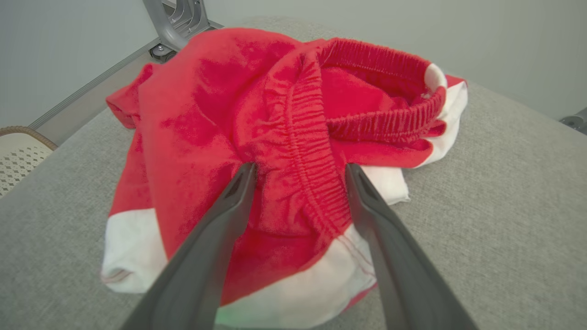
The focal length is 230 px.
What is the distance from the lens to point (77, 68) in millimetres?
491

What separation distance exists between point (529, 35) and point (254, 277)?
571mm

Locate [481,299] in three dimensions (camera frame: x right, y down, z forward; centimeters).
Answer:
(9.7, 7.3, 11.1)

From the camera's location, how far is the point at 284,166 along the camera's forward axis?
9.1cm

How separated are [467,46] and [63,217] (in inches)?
24.43

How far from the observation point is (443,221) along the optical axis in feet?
0.426

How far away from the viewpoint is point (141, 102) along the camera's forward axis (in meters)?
0.097

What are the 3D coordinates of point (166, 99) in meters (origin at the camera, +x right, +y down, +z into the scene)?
(-0.053, -0.024, 0.093)

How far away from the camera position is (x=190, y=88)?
0.316 feet

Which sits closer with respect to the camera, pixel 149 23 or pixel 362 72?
pixel 362 72

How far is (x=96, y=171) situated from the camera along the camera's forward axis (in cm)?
14.2

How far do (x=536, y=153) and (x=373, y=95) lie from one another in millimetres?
148

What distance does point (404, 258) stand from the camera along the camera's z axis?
0.064 metres

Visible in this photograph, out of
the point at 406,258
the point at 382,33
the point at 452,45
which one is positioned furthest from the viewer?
the point at 382,33

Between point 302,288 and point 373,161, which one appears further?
point 373,161

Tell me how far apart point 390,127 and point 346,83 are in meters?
0.039

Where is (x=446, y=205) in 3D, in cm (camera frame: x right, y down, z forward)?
(9.4, 2.9, 13.5)

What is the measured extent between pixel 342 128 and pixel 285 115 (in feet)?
0.101

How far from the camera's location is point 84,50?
484 mm

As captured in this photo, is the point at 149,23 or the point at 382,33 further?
the point at 149,23

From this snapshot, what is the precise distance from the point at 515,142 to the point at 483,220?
0.084 meters

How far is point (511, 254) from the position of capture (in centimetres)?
12.3

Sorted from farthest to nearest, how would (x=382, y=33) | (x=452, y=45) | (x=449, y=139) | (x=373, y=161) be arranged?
(x=382, y=33)
(x=452, y=45)
(x=449, y=139)
(x=373, y=161)
